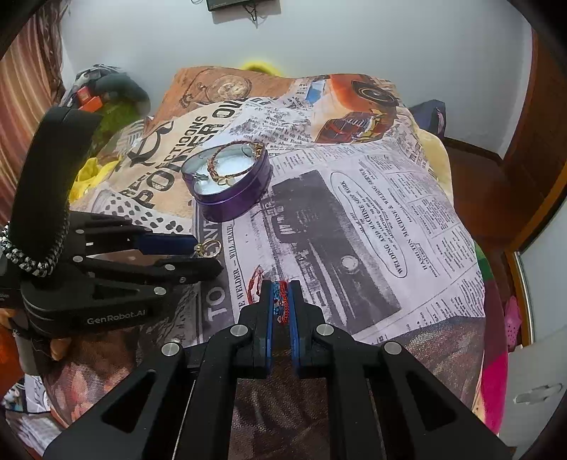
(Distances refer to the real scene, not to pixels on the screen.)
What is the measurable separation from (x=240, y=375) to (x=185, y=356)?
0.022m

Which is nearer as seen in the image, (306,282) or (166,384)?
(166,384)

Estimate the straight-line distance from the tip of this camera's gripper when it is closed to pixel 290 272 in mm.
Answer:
32

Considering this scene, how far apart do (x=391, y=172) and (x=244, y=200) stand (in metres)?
0.172

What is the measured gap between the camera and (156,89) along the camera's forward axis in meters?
1.217

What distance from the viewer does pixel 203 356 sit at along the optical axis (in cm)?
6.5

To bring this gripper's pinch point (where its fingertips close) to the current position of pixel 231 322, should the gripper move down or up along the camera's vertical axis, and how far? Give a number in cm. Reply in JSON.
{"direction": "down", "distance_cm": 2.4}

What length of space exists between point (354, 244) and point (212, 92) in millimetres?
581

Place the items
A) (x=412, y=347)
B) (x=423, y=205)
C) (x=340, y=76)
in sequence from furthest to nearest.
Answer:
(x=340, y=76), (x=423, y=205), (x=412, y=347)

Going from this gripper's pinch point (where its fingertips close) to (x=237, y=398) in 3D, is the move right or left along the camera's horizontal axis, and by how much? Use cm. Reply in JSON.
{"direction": "left", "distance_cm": 2.5}

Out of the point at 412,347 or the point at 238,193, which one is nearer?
the point at 412,347

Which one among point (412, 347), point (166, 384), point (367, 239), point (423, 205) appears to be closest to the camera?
point (166, 384)

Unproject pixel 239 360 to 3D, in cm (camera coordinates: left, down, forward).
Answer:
(1.3, 4.5, 6.7)

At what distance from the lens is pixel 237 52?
1.010 m

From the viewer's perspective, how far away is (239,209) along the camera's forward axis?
0.210m

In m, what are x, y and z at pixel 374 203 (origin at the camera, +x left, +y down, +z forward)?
(-0.095, -0.030, 0.197)

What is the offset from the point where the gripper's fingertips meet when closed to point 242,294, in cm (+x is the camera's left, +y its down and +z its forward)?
(2.6, 0.7, 2.4)

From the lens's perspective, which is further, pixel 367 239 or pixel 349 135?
pixel 349 135

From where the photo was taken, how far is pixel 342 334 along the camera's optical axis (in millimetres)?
74

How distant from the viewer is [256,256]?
0.568 ft

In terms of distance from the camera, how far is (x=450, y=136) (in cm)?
119.0

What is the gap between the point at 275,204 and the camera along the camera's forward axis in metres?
0.216

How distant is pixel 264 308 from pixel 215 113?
0.371 metres

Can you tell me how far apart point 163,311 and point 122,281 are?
0.032 m

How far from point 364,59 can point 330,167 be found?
1.295 meters

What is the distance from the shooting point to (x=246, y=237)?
18.9cm

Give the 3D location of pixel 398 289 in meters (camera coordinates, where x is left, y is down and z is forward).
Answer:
(-0.090, 0.041, 0.139)
